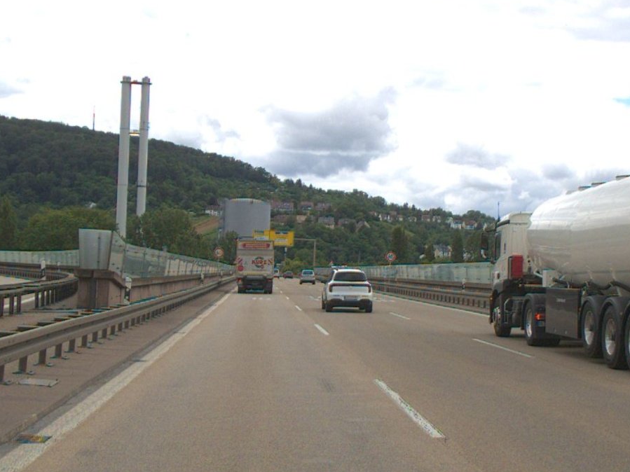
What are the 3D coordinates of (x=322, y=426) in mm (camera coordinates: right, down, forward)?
(68, 1815, 11240)

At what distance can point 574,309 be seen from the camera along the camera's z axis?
22028 mm

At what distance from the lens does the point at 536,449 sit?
9904mm

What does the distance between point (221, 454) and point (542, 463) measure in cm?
267

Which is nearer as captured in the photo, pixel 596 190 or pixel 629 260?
pixel 629 260

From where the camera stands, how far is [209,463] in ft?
29.6

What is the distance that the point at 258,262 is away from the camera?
76097 millimetres

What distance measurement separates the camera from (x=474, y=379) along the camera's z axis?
54.8ft

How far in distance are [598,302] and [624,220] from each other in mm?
1734

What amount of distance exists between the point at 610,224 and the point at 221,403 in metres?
9.61

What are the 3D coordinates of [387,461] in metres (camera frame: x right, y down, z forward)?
(0.60, 1.77, 9.27)

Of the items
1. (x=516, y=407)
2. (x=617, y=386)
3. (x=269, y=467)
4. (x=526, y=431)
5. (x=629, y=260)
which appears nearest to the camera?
(x=269, y=467)

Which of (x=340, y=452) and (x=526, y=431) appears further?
(x=526, y=431)

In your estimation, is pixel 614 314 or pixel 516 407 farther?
pixel 614 314

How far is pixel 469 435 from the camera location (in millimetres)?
10669

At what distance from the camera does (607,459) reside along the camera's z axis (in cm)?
942

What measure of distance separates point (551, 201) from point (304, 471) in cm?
1895

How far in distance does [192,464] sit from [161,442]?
121 cm

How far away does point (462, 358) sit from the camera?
20.5 m

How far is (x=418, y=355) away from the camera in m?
21.6

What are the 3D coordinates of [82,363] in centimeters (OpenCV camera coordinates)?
(-349, 183, 1689)

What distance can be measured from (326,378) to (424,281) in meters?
59.0

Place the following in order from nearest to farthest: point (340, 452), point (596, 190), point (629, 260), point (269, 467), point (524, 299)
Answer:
1. point (269, 467)
2. point (340, 452)
3. point (629, 260)
4. point (596, 190)
5. point (524, 299)
